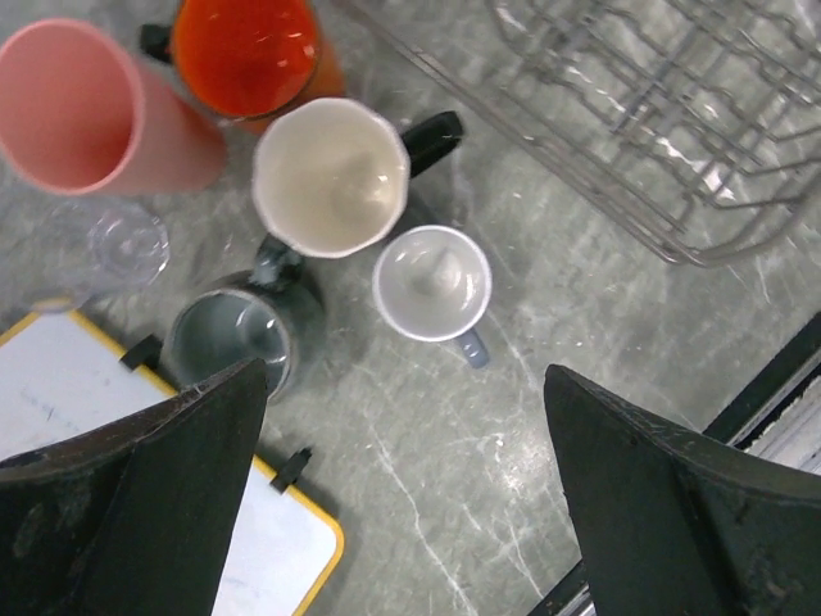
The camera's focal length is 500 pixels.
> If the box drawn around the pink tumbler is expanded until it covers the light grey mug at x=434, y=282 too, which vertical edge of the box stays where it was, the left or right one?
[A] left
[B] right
[A]
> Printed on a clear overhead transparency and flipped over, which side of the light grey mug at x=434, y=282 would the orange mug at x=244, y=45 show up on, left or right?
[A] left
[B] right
[B]
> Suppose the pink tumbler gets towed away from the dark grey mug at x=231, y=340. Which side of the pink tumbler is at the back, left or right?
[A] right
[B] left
[A]
